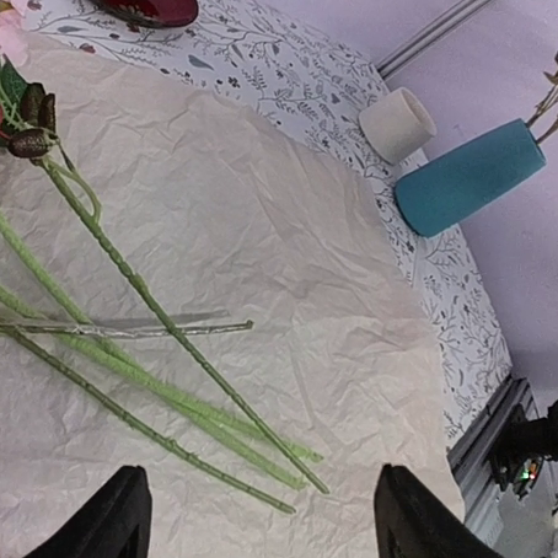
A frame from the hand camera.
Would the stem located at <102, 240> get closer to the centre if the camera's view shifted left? yes
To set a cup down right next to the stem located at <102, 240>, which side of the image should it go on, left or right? left
